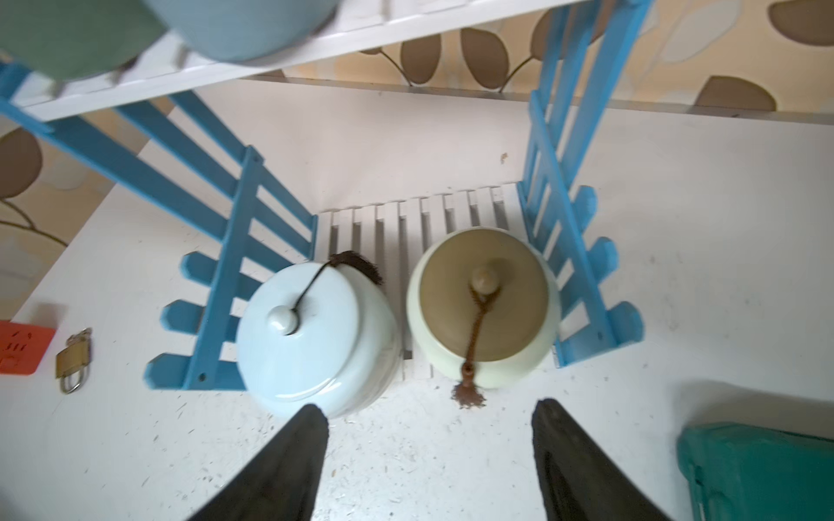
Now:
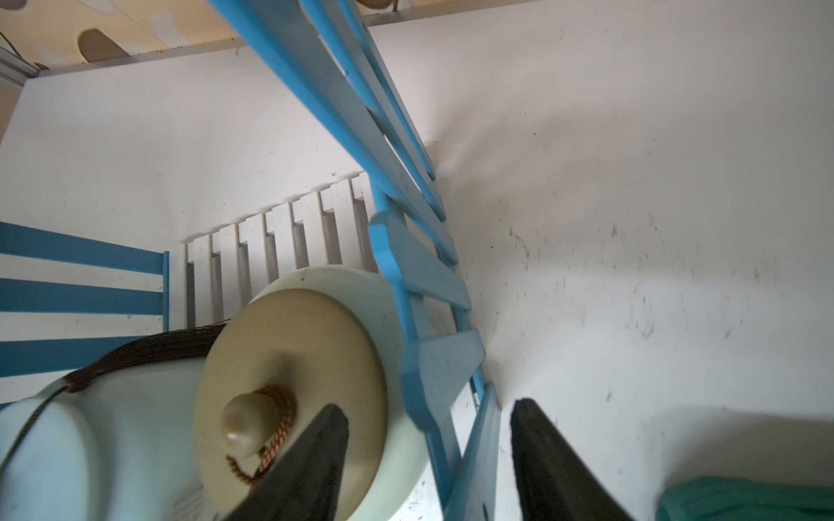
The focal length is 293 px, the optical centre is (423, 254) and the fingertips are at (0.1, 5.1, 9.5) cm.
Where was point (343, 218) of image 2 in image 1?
[461, 215]
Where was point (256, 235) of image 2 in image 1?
[392, 216]
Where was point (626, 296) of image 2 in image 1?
[659, 302]
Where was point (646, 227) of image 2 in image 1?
[675, 260]
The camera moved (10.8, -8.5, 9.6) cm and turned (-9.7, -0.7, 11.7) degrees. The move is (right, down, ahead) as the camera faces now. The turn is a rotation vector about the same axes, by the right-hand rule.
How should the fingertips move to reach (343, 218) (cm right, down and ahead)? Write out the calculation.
Match in image 1: (461, 215)
Lens distortion: small
With the camera's turn undone = (461, 215) rotated by (9.7, 0.7, -11.7) degrees = (452, 155)
Shift in x = 452 - 343 = 109 px
Pixels from centre = 452 - 423 = 29 px
Depth = (focal length * move right - pixels from centre * move ahead) / shift = (293 * 10.8 - 29 * 9.6) / 109 = (3164.4 - 278.4) / 109 = 2886 / 109 = 26.5 cm
Right of the camera: about -7.3 cm
Down from the camera: about -3.1 cm
From the fingertips = (right, down, depth) - fingertips = (-7.3, -3.1, 26.5) - (0.1, 5.1, 9.5) = (-7.4, -8.2, 17.0) cm
Is that point where the fingertips would close? no
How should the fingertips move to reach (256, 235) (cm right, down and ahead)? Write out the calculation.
Match in image 1: (392, 216)
Lens distortion: small
With the camera's turn undone = (392, 216) rotated by (9.7, 0.7, -11.7) degrees = (382, 171)
Shift in x = 382 - 256 = 126 px
Pixels from centre = 382 - 423 = -41 px
Depth = (focal length * move right - pixels from centre * move ahead) / shift = (293 * 10.8 - (-41) * 9.6) / 126 = (3164.4 - (-393.6)) / 126 = 3558 / 126 = 28.2 cm
Right of the camera = (x - centre x) * depth / focal length = (256 - 423) * 28.2 / 293 = -16.1 cm
Down from the camera = (y - centre y) * depth / focal length = (235 - 254) * 28.2 / 293 = -1.8 cm
From the fingertips = (right, down, depth) - fingertips = (-16.1, -1.8, 28.2) - (0.1, 5.1, 9.5) = (-16.2, -6.9, 18.7) cm
Is that point where the fingertips would close? no
